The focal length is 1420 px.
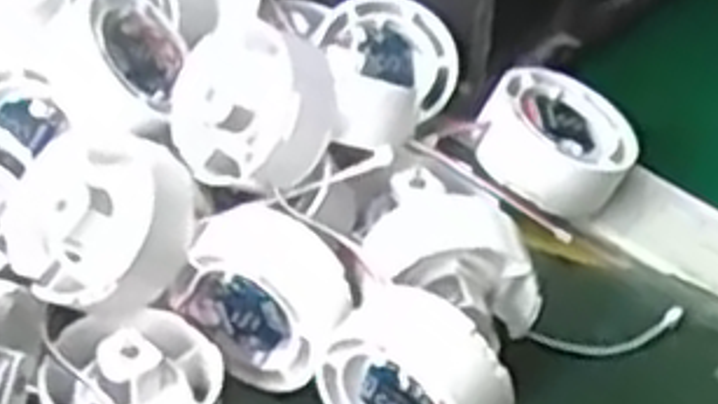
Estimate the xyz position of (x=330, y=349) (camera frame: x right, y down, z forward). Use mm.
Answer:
(-8, 43, 418)

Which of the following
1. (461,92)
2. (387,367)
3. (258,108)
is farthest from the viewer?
(461,92)

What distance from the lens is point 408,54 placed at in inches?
21.28

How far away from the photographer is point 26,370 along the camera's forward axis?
0.412m

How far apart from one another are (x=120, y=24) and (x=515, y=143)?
148 mm

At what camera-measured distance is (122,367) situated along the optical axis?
1.369 feet

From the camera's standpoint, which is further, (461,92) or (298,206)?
(461,92)

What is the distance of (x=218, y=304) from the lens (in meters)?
0.443

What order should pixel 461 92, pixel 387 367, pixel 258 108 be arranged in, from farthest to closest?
pixel 461 92 > pixel 258 108 > pixel 387 367

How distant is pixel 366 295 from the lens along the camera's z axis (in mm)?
432

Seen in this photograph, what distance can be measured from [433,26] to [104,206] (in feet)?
0.570

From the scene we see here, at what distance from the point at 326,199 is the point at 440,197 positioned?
3.8 centimetres

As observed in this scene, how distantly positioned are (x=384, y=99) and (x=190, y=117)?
0.065 meters

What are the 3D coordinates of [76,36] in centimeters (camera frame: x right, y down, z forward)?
(-9.7, -5.7, 48.1)

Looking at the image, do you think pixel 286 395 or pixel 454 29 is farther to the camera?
pixel 454 29

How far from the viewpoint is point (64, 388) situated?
0.428m

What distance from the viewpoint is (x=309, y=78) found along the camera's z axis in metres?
0.452

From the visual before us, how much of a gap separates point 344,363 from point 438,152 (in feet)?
0.362

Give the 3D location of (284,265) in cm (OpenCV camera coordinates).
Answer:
(-2.3, 1.9, 43.6)

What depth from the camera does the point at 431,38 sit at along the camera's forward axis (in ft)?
1.782

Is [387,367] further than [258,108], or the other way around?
[258,108]

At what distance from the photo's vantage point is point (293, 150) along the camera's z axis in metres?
0.455

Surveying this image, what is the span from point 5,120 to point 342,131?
0.427 ft
